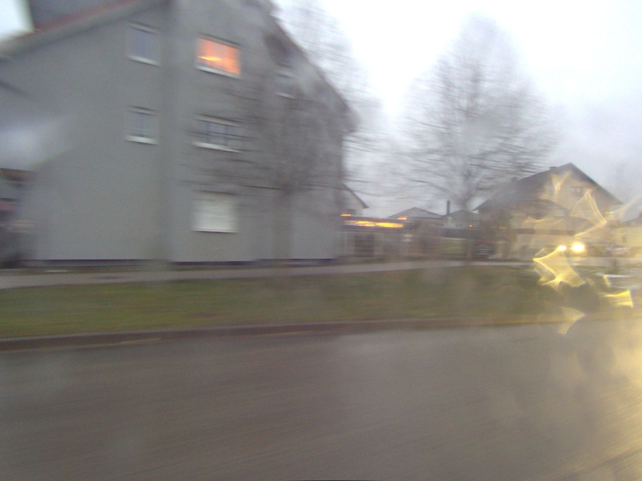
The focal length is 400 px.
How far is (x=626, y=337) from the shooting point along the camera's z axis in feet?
20.0

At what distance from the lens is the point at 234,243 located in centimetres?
1543

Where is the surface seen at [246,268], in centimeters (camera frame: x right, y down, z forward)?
(-271, 98, 1462)

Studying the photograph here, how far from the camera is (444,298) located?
8996 millimetres

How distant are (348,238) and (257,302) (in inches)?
404

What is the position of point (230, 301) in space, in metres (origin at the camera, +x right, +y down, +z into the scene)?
(-1.86, 1.21, 8.24)

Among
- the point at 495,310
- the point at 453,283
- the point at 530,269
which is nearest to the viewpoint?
the point at 495,310

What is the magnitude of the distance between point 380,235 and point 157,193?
32.3 ft

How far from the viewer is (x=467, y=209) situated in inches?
538

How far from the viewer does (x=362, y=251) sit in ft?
60.6

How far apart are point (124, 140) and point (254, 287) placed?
26.4 feet

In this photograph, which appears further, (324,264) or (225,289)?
(324,264)

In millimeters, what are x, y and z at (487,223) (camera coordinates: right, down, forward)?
(9318, -922, 21729)

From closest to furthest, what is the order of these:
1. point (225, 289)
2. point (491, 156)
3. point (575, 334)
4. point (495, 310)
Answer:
point (575, 334) < point (495, 310) < point (225, 289) < point (491, 156)

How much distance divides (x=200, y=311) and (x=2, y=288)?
4.68 meters

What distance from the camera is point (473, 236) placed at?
71.8 ft

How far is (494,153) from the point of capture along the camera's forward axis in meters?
12.1

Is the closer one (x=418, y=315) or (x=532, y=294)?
(x=418, y=315)

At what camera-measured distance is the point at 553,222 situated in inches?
1978

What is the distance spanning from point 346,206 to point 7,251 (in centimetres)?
1270

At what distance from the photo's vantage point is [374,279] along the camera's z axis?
11577mm

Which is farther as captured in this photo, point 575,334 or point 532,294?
point 532,294

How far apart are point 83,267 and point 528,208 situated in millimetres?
14113
